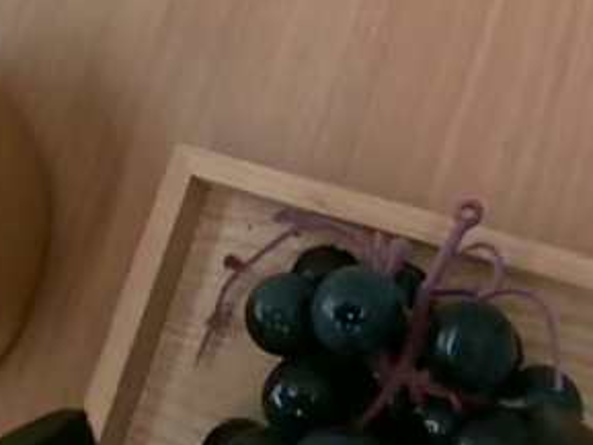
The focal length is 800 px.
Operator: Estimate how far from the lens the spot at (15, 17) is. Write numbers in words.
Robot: Eleven inches.
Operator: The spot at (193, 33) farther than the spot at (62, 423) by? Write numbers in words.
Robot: Six inches.
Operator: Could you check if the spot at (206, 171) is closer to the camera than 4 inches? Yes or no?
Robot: No.
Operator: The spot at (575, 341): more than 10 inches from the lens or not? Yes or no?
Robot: No.
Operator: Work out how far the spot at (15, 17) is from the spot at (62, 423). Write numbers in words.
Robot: Eight inches.
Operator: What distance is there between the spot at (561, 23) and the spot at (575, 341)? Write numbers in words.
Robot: Four inches.
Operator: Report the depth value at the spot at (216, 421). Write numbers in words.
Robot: Nine inches.
